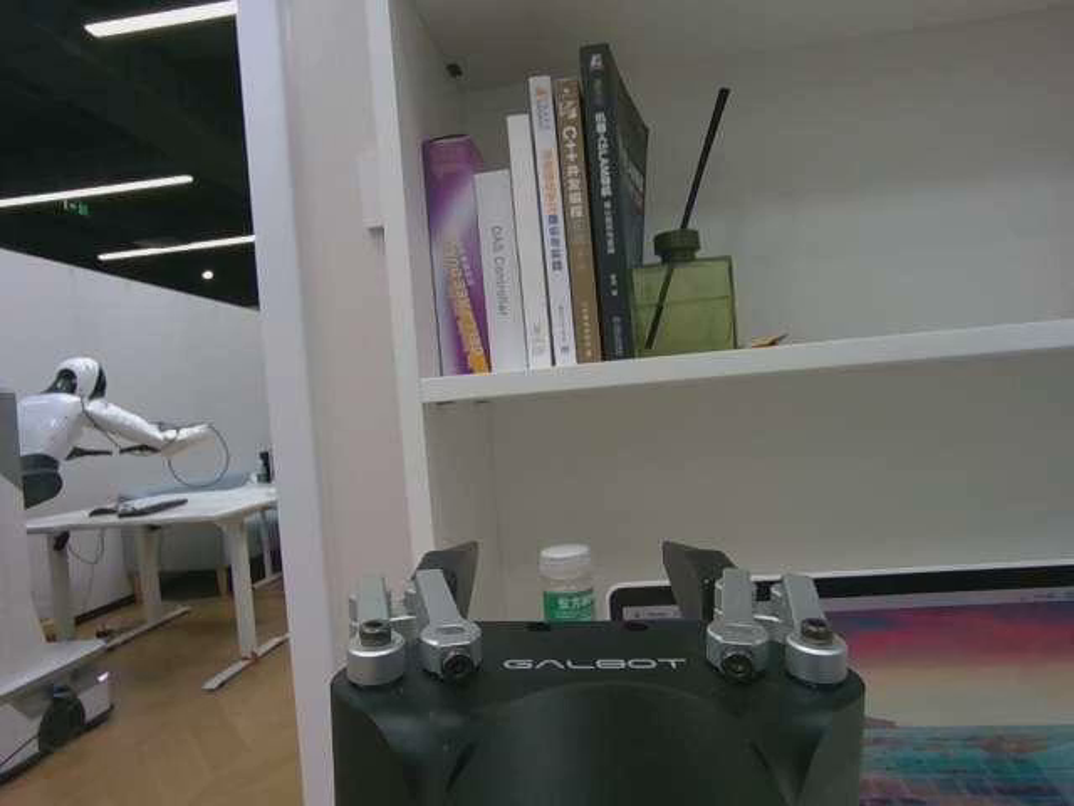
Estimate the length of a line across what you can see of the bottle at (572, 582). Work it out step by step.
Physical size ≈ 3.6 cm
Opposite edges: (543, 584), (590, 581)
Size in the image = √((590 - 543)² + (584 - 581)²) = 47 px
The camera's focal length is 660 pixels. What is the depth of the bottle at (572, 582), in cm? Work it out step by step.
Distance from the camera = focal length · physical size / size in the image = 660 · 3.6 / 47 = 50.6 cm
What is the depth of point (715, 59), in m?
0.692
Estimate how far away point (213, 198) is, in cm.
617.2
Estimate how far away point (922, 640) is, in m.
0.347
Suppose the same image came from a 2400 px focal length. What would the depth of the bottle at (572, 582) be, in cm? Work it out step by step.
Distance from the camera = focal length · physical size / size in the image = 2400 · 3.6 / 47 = 183.8 cm
